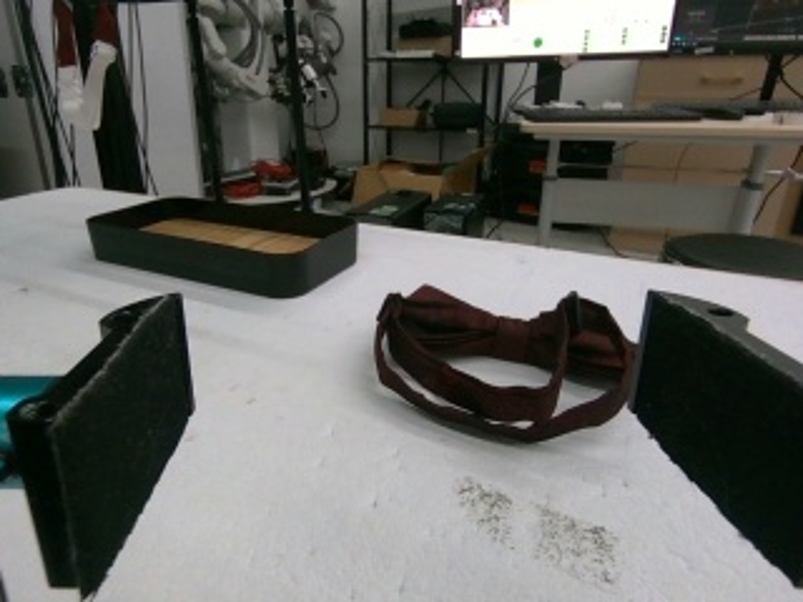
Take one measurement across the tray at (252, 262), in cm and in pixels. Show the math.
Physical size: about 20.0 cm
Opposite edges: (88, 223), (348, 263)
Apparent size = sqrt((348 - 88)^2 + (263 - 223)^2) = 263 px
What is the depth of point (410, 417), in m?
0.227
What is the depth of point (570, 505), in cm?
18.0
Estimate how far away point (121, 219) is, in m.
0.451
